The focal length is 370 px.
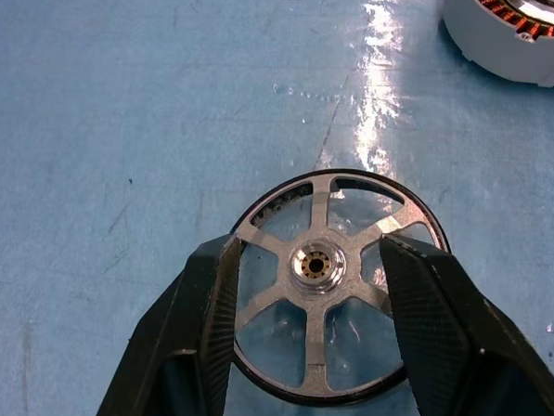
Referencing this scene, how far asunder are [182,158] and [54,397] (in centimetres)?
11.0

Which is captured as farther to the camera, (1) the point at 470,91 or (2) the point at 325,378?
(1) the point at 470,91

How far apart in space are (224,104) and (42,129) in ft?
0.326

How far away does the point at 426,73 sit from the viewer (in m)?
0.166

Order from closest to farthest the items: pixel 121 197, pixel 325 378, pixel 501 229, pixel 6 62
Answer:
pixel 325 378 → pixel 501 229 → pixel 121 197 → pixel 6 62

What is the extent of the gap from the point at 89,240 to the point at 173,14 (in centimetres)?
13.4

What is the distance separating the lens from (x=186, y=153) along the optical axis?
171mm

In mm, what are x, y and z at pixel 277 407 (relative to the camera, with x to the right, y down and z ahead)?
(0, 67, 121)

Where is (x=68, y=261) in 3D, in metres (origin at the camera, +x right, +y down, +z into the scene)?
(-0.092, 0.024, 0.160)

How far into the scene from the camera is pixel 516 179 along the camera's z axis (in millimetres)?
140

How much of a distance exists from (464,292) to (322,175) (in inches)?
2.92

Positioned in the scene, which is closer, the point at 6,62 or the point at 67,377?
the point at 67,377

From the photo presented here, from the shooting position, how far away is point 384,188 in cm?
13.1

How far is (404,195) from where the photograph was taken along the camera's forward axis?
0.126 metres

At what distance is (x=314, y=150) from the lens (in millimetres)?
160

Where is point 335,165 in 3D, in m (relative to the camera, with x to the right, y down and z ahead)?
(0.025, -0.018, 0.154)

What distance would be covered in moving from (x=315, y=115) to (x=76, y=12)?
0.168 metres

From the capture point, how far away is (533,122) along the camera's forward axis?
14.9 cm

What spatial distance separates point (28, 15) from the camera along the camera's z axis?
0.747 feet

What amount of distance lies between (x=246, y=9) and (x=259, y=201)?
11.9 centimetres

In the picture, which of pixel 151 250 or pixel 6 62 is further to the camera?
pixel 6 62

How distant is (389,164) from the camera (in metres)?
0.150

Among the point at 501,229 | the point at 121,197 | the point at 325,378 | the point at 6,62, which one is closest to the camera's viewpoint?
the point at 325,378
